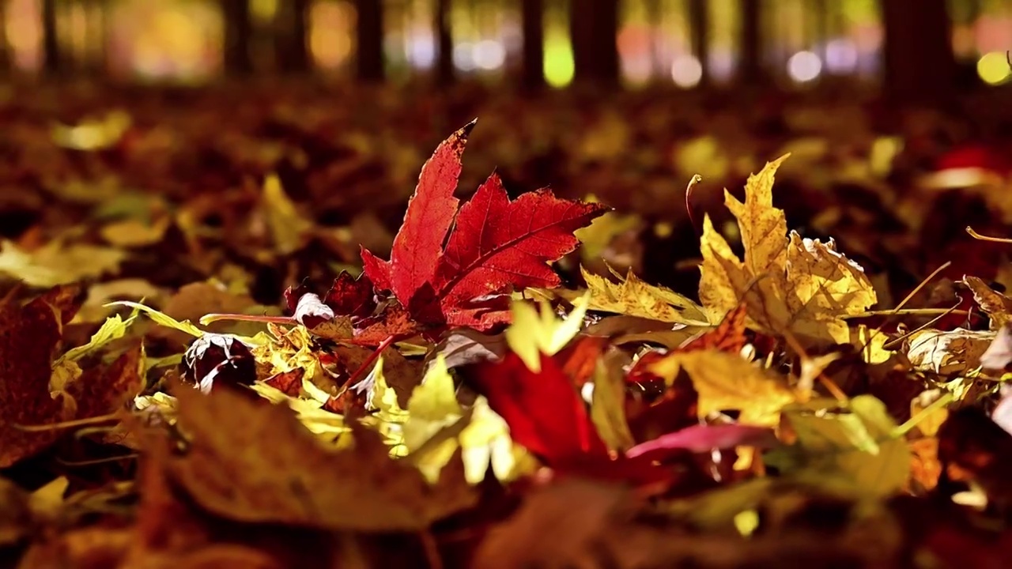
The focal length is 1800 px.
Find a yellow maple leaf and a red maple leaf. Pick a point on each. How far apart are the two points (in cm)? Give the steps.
Yellow maple leaf: at (780, 270), depth ≈ 56.0 cm
Red maple leaf: at (473, 244), depth ≈ 58.6 cm
Offset in the image plane ≈ 9.7 cm
Depth offset = 58.6 - 56.0 = 2.6 cm
Total distance = √(offset in the image plane² + depth offset²) = √(9.7² + 2.6²) = 10.0 cm
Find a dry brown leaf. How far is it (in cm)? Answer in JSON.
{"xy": [299, 470], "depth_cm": 45.3}
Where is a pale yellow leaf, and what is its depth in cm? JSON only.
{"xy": [638, 299], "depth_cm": 57.9}
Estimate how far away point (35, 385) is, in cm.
54.9
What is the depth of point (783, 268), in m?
0.56
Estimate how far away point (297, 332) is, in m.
0.58
